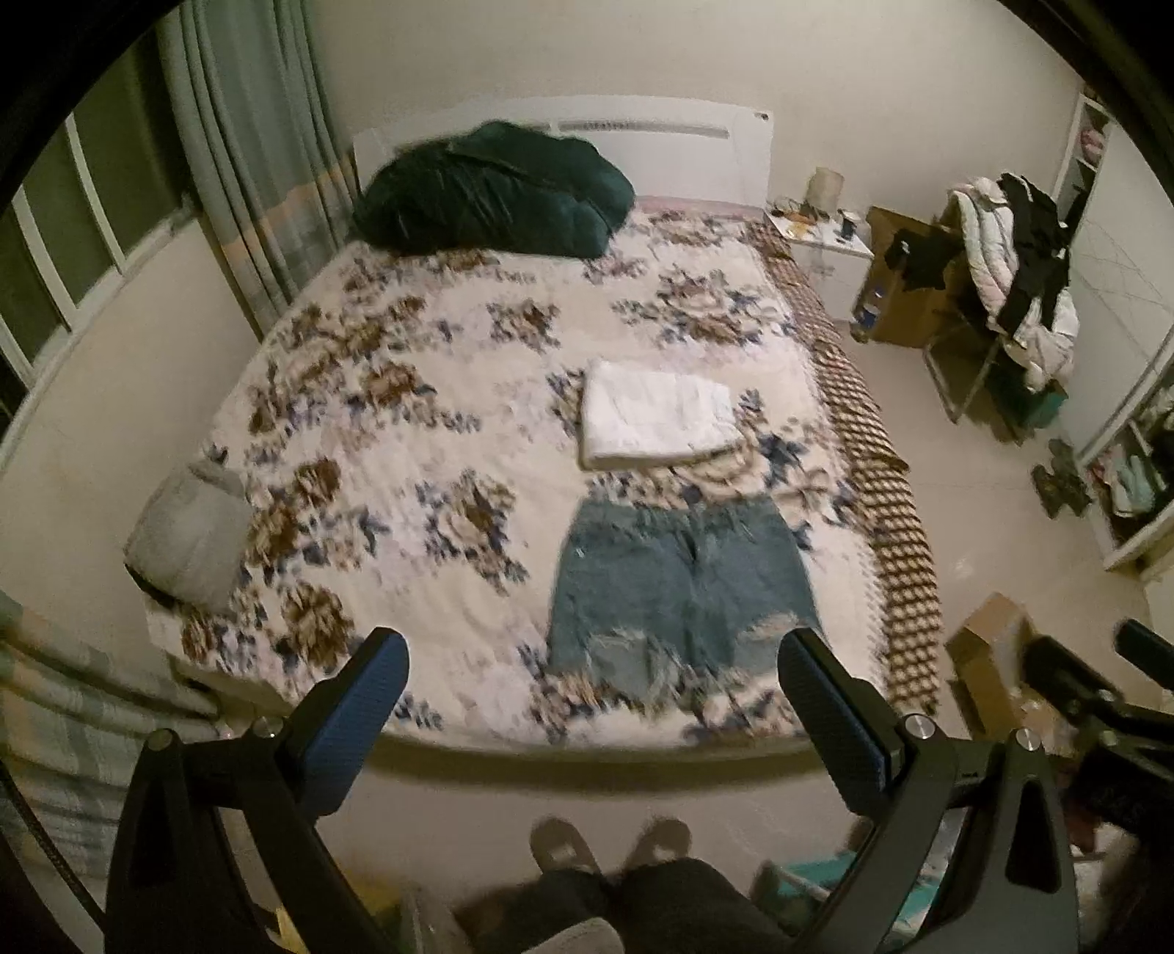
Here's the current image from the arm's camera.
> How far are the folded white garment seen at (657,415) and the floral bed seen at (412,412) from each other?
55.3 centimetres
